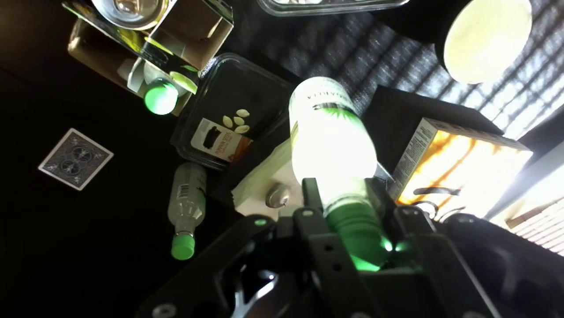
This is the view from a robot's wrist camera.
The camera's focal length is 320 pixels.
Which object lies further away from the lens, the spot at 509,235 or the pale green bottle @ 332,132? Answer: the pale green bottle @ 332,132
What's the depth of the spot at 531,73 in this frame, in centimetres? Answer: approximately 53 cm
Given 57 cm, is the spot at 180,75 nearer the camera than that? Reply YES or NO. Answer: YES
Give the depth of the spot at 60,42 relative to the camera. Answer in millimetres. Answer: approximately 394 mm
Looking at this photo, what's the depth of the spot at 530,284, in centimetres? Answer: approximately 10 cm
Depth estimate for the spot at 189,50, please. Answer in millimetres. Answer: approximately 356 mm
